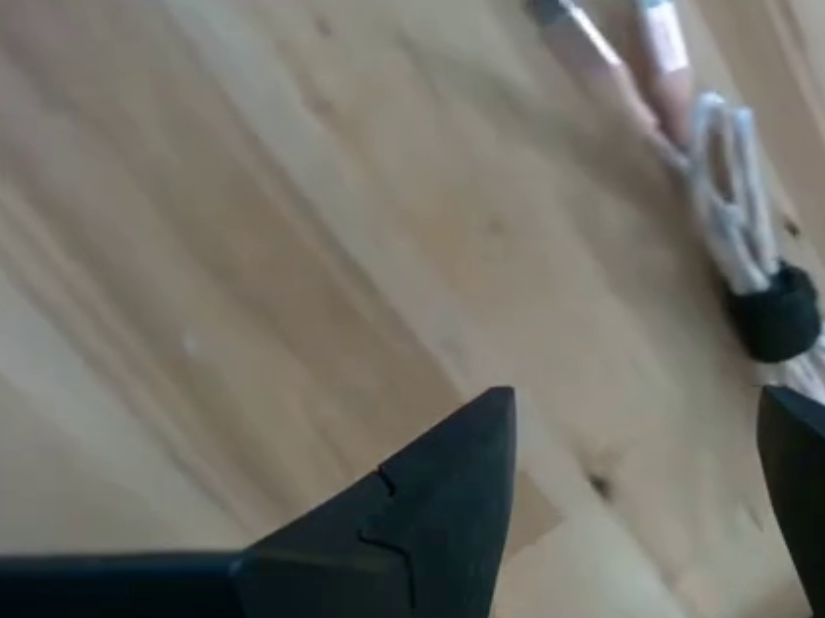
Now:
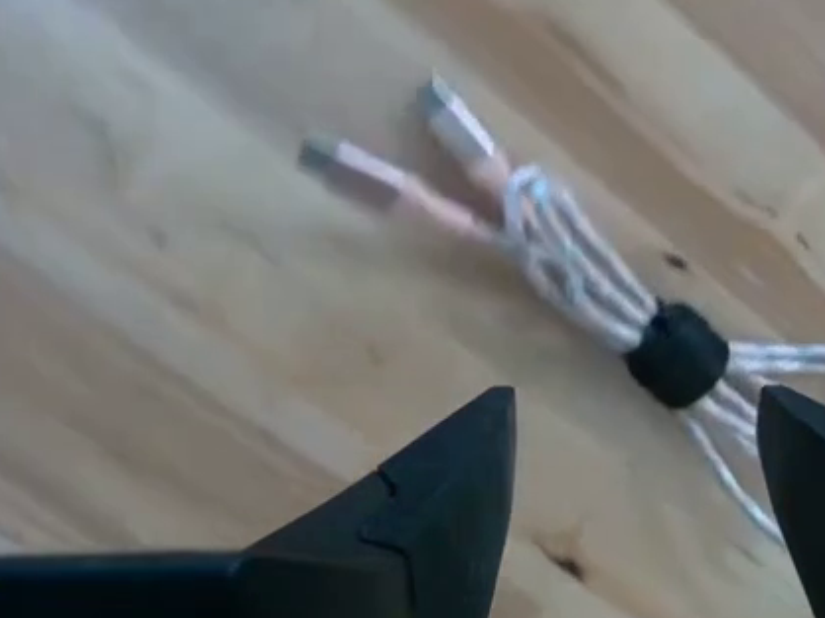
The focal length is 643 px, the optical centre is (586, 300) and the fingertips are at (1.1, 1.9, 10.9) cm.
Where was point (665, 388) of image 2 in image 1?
[762, 340]
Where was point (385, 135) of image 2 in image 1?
[592, 7]
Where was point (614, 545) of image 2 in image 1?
[648, 477]
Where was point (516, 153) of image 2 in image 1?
[698, 73]
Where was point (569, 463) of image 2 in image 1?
[637, 388]
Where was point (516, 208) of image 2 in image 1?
[699, 127]
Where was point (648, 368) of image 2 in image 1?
[756, 316]
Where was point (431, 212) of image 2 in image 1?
[627, 100]
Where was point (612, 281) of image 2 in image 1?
[755, 227]
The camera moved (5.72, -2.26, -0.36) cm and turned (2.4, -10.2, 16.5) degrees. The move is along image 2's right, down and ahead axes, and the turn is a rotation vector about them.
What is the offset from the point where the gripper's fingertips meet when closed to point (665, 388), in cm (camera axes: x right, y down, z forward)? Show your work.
Match in image 1: (762, 340)
Lens distortion: small
Corrected for the turn = (762, 340) rotated by (-2.4, 10.2, -16.5) degrees = (900, 298)
Parallax in x = 900 - 665 = 235 px
Pixels from centre = 900 - 586 = 314 px
Depth = (focal length * move right - pixels from centre * move ahead) / parallax = (643 * 5.72 - 314 * (-0.36)) / 235 = (3677.96 - (-113.04)) / 235 = 3791 / 235 = 16.1 cm
Right of the camera = (x - centre x) * depth / focal length = (665 - 586) * 16.1 / 643 = 2.0 cm
Down from the camera = (y - centre y) * depth / focal length = (388 - 300) * 16.1 / 643 = 2.2 cm
Offset = (right, down, depth) - fingertips = (2.0, 2.2, 16.1) - (1.1, 1.9, 10.9) = (0.9, 0.3, 5.2) cm
Would closing now pinch that exact spot? no
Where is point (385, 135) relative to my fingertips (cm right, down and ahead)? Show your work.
Match in image 1: (592, 7)
Lens distortion: small
Corrected for the turn = (592, 7) rotated by (-2.4, 10.2, -16.5) degrees = (626, 31)
Parallax in x = 626 - 385 = 241 px
Pixels from centre = 626 - 586 = 40 px
Depth = (focal length * move right - pixels from centre * move ahead) / parallax = (643 * 5.72 - 40 * (-0.36)) / 241 = (3677.96 - (-14.4)) / 241 = 3692.36 / 241 = 15.3 cm
Right of the camera = (x - centre x) * depth / focal length = (385 - 586) * 15.3 / 643 = -4.8 cm
Down from the camera = (y - centre y) * depth / focal length = (135 - 300) * 15.3 / 643 = -3.9 cm
Offset = (right, down, depth) - fingertips = (-4.8, -3.9, 15.3) - (1.1, 1.9, 10.9) = (-5.9, -5.8, 4.4) cm
Would closing now pinch that exact spot? no
